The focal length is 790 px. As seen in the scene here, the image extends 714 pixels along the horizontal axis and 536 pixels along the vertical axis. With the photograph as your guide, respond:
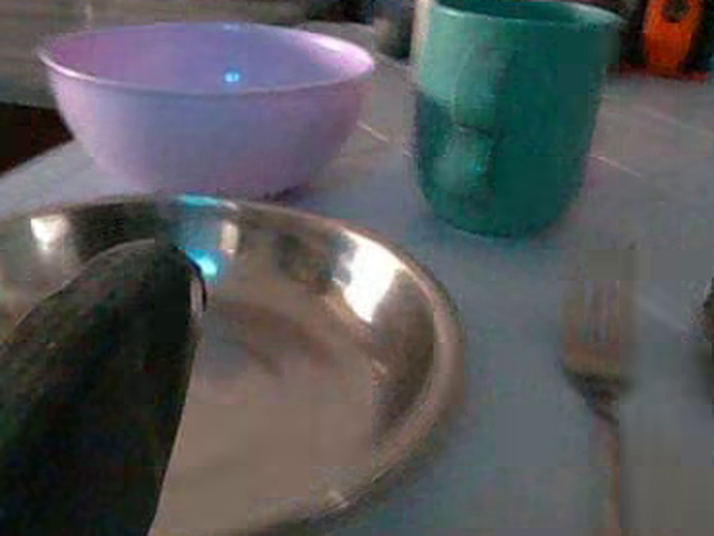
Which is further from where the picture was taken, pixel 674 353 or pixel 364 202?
pixel 364 202

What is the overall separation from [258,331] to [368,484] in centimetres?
10.2

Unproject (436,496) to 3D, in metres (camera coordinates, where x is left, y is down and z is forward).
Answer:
(-0.020, 0.057, 0.201)

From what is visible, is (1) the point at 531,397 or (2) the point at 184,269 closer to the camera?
(2) the point at 184,269

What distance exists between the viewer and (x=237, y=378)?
23.8 centimetres

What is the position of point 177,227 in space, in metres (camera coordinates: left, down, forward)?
(0.063, -0.014, 0.278)

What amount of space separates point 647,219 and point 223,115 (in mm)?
207

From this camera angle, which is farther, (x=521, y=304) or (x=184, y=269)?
(x=521, y=304)

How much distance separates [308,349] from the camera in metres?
0.25

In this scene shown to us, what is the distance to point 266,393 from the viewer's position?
9.18 inches

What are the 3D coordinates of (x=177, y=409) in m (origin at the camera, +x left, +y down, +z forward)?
(0.020, 0.016, 0.091)

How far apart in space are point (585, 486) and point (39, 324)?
16.7 centimetres

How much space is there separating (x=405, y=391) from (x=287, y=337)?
0.05 m

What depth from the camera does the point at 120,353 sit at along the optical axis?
0.248 ft

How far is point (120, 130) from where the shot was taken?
12.23 inches

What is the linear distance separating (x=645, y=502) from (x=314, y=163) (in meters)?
0.20

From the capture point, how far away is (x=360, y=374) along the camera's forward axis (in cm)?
23.6

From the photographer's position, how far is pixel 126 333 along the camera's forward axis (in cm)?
7.7

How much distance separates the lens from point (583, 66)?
0.29m

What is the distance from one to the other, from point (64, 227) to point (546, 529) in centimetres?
17.7

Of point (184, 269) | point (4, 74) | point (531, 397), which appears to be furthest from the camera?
point (4, 74)

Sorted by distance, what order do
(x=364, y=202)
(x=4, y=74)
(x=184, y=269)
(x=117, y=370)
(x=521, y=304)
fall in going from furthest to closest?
(x=4, y=74) → (x=364, y=202) → (x=521, y=304) → (x=184, y=269) → (x=117, y=370)

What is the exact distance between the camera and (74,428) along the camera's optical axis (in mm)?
67
